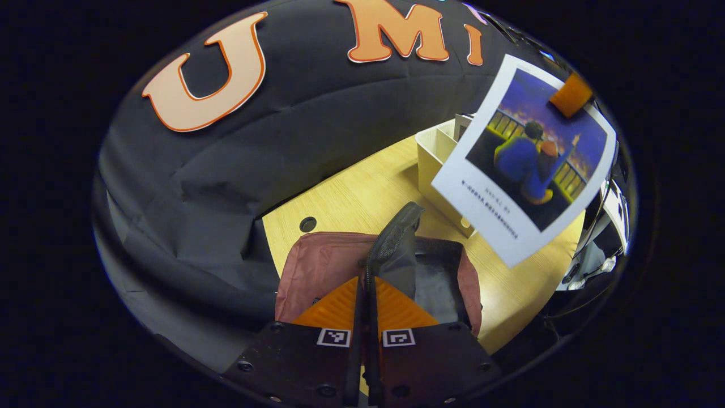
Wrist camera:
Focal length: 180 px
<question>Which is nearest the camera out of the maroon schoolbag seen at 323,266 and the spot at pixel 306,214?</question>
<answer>maroon schoolbag seen at 323,266</answer>
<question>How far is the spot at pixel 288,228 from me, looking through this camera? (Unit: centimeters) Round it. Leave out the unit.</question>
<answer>54</answer>
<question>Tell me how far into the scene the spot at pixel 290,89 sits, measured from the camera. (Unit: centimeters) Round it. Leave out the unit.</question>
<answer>28</answer>
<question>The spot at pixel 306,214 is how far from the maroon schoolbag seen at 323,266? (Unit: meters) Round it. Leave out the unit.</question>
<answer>0.26</answer>
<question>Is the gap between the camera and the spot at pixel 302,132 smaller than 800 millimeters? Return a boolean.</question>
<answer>True</answer>
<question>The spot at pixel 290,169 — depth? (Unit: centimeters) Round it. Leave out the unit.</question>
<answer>49</answer>
